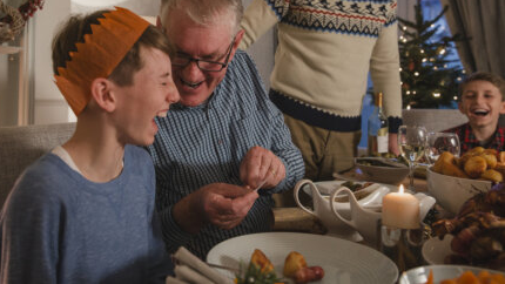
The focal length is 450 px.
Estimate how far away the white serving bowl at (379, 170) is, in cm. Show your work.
Edge pixels: (355, 165), (409, 174)
Actual size: about 15.9 cm
Size in pixels = sqrt((409 - 355)^2 + (174 - 165)^2) = 55 px
Depth = focal length * actual size / size in pixels = 450 * 15.9 / 55 = 130.1 cm
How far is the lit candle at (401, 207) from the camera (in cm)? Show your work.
Edge pixels: (401, 185), (401, 229)
Actual size: about 6.9 cm
Size in pixels = 229 - 185 = 44 px
Depth = focal length * actual size / size in pixels = 450 * 6.9 / 44 = 70.6 cm
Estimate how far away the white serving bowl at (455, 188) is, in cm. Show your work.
Edge pixels: (426, 174), (491, 187)
Actual size: about 13.9 cm
Size in pixels = sqrt((491 - 426)^2 + (187 - 174)^2) = 66 px
Depth = focal length * actual size / size in pixels = 450 * 13.9 / 66 = 94.8 cm
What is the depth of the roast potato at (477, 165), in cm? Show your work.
Edge pixels: (463, 167), (487, 167)
Actual size: about 4.9 cm
Size in pixels = 487 - 463 = 24 px
Depth = focal length * actual size / size in pixels = 450 * 4.9 / 24 = 91.9 cm
